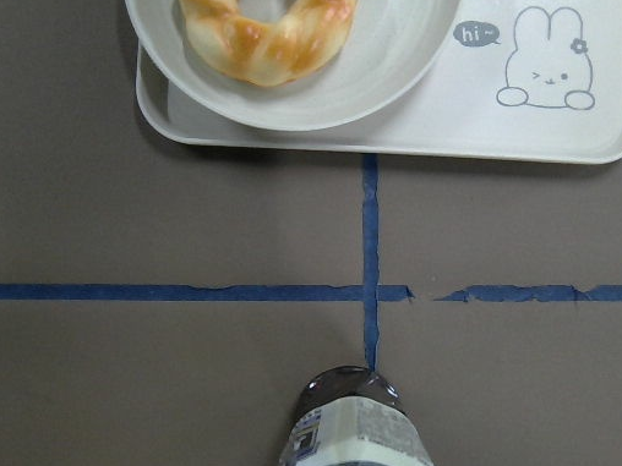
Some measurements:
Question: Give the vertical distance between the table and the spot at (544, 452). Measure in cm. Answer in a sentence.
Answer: The spot at (544, 452) is 0.0cm above the table.

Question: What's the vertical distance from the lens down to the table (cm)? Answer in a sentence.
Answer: The lens's height over the table is 35.3cm.

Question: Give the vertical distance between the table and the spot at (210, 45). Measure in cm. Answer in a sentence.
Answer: Relative to the table, the height of the spot at (210, 45) is 3.0cm.

